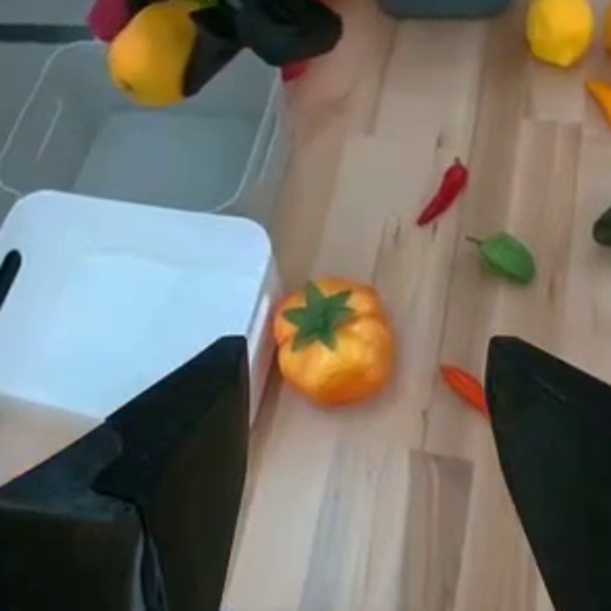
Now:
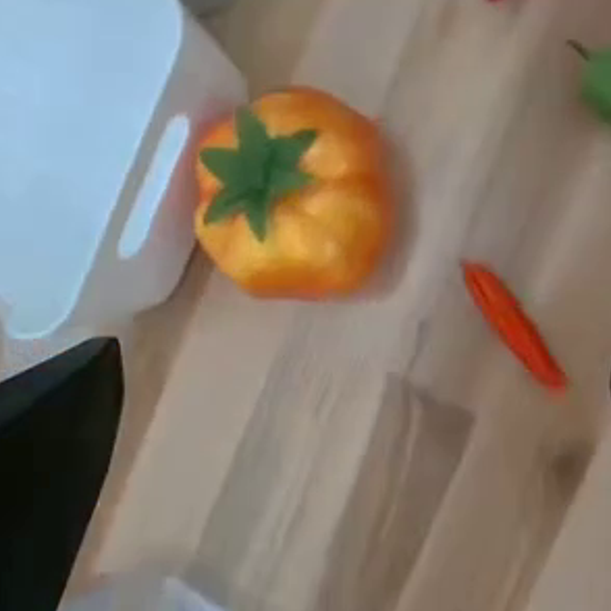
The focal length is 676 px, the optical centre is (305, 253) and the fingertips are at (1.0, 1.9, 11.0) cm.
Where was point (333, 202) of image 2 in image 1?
[368, 326]
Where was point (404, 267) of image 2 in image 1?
[405, 376]
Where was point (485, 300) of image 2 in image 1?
[458, 386]
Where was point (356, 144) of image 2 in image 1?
[372, 297]
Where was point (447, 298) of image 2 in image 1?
[436, 391]
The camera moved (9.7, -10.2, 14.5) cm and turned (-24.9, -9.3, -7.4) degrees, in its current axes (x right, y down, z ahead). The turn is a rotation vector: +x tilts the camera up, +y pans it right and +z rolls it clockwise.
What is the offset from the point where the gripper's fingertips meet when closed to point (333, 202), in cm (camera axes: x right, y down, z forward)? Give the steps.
In image 1: (368, 326)
Lens distortion: small
Without the rotation = (368, 326) rotated by (24.9, 9.3, 7.4) degrees = (498, 38)
Parallax in x = 498 - 333 = 165 px
Pixels from centre = 498 - 305 = 193 px
Depth = (focal length · move right - pixels from centre · move ahead) / parallax = (676 · 9.7 - 193 · 14.5) / 165 = (6557.2 - 2798.5) / 165 = 3758.7 / 165 = 22.8 cm
Right of the camera = (x - centre x) · depth / focal length = (333 - 305) · 22.8 / 676 = 0.9 cm
Down from the camera = (y - centre y) · depth / focal length = (202 - 253) · 22.8 / 676 = -1.7 cm
Offset = (right, down, depth) - fingertips = (0.9, -1.7, 22.8) - (1.0, 1.9, 11.0) = (-0.1, -3.6, 11.8) cm
If I closed now, would that point be between the fingertips? no
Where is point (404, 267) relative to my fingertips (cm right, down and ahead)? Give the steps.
In image 1: (405, 376)
Lens distortion: small
Without the rotation = (405, 376) rotated by (24.9, 9.3, 7.4) degrees = (526, 97)
Parallax in y = 97 - 267 = -170 px
Pixels from centre = 97 - 253 = -156 px
Depth = (focal length · move down - pixels from centre · move ahead) / parallax = (676 · (-10.2) - (-156) · 14.5) / (-170) = (-6895.2 - (-2262)) / (-170) = -4633.2 / (-170) = 27.3 cm
Right of the camera = (x - centre x) · depth / focal length = (404 - 305) · 27.3 / 676 = 4.0 cm
Down from the camera = (y - centre y) · depth / focal length = (267 - 253) · 27.3 / 676 = 0.6 cm
Offset = (right, down, depth) - fingertips = (4.0, 0.6, 27.3) - (1.0, 1.9, 11.0) = (3.0, -1.3, 16.3) cm
If I closed now, would that point be between the fingertips? no
